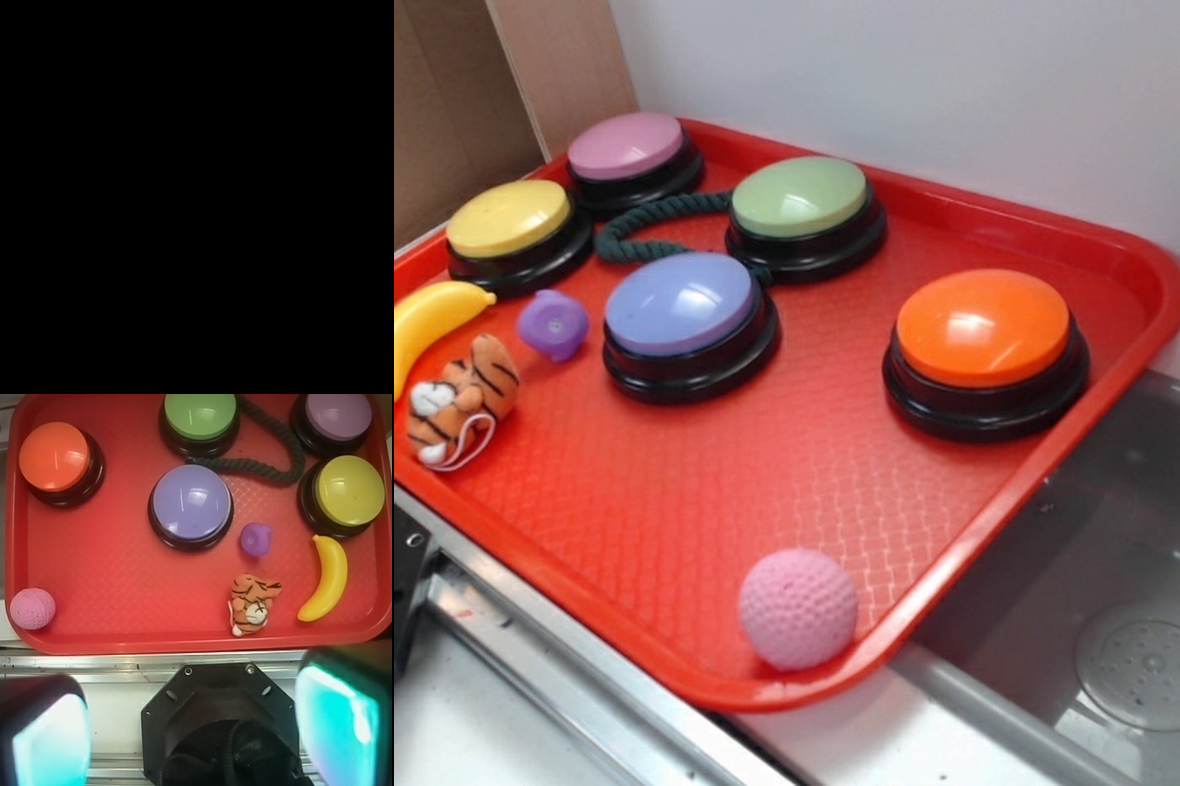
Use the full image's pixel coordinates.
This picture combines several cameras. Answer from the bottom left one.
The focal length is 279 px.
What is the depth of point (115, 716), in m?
0.287
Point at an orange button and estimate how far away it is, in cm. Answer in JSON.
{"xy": [57, 460], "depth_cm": 26.2}
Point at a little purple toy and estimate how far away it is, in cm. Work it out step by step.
Position in the image: (256, 539)
Opposite edges: (253, 556), (256, 523)
Size in the image = √((256 - 253)² + (556 - 523)²) = 33 px
True size ≈ 3.2 cm
Depth = focal length × true size / size in the image = 279 × 3.2 / 33 = 27.1 cm
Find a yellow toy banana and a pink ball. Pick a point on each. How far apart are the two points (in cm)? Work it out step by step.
Yellow toy banana: at (326, 578), depth ≈ 27.5 cm
Pink ball: at (32, 608), depth ≈ 26.2 cm
Difference across the image ≈ 29.0 cm
Depth difference = 27.5 - 26.2 = 1.3 cm
Total distance = √(difference across the image² + depth difference²) = √(29.0² + 1.3²) = 29.0 cm
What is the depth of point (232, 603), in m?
0.263
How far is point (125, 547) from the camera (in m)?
0.292
